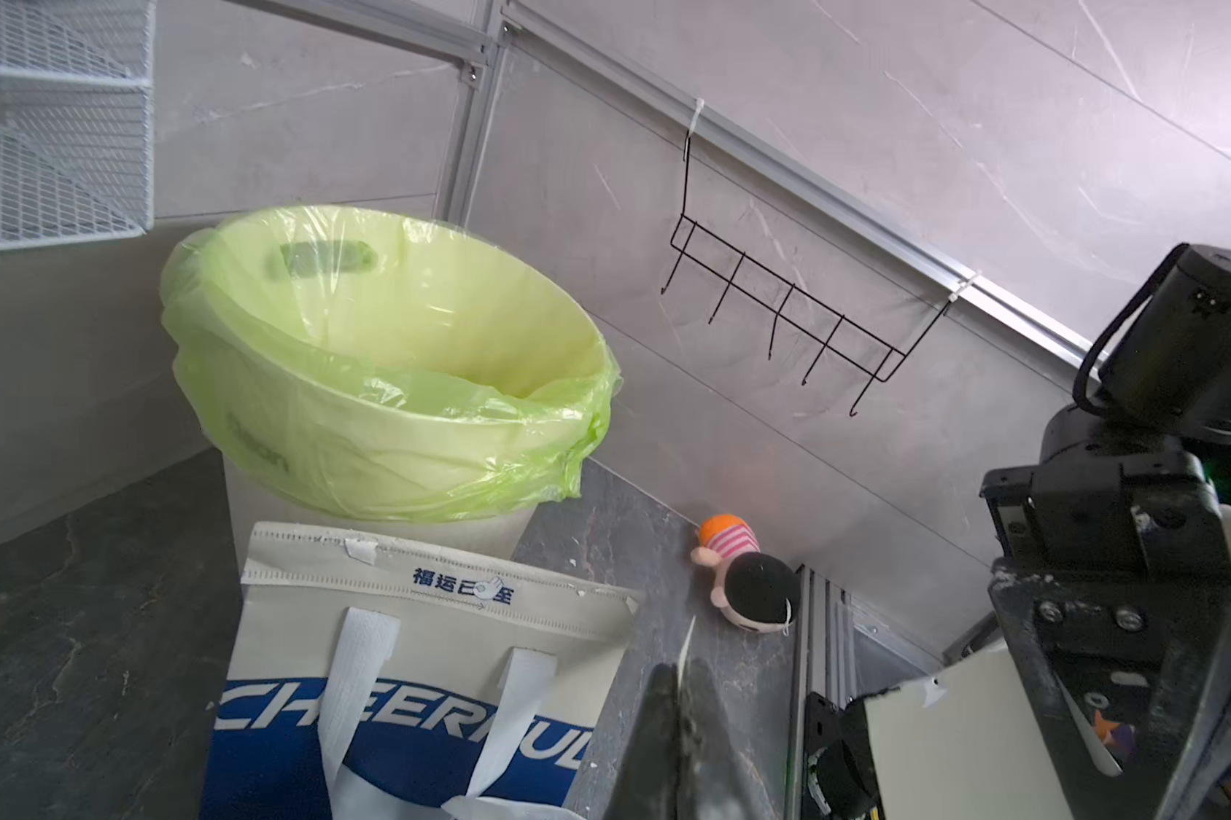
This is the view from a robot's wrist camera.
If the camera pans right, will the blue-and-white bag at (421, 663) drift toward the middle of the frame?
no
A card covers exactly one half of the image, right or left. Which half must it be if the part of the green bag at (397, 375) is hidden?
left
